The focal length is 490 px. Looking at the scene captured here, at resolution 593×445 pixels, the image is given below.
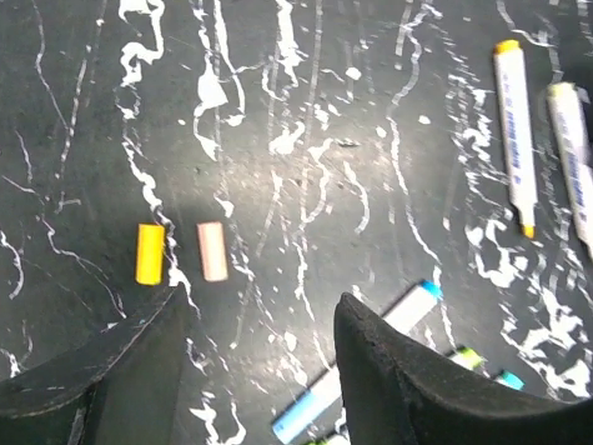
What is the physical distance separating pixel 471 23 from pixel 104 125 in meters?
0.214

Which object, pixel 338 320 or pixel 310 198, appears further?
pixel 310 198

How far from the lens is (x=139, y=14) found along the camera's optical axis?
0.255 m

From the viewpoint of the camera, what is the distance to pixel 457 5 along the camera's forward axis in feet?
0.947

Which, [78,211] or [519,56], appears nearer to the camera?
[78,211]

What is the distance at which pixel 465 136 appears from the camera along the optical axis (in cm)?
29.1

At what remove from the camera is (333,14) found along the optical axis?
275 mm

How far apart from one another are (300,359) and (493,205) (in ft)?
0.474

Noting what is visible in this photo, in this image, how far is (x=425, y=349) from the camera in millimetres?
98

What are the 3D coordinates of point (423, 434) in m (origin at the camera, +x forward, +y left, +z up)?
(0.064, -0.017, -0.028)

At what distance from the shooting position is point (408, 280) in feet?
0.940

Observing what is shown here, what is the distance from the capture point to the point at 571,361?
308 mm

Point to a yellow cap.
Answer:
[150, 253]

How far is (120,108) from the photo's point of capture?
254 millimetres

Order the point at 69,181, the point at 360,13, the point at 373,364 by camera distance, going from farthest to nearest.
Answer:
the point at 360,13 > the point at 69,181 > the point at 373,364

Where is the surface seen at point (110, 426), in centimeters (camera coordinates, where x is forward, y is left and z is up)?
(7.6, 3.0, -3.3)

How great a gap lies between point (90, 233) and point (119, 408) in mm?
190

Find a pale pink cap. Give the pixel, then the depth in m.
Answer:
(211,250), 0.255 m

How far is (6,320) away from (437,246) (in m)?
0.240
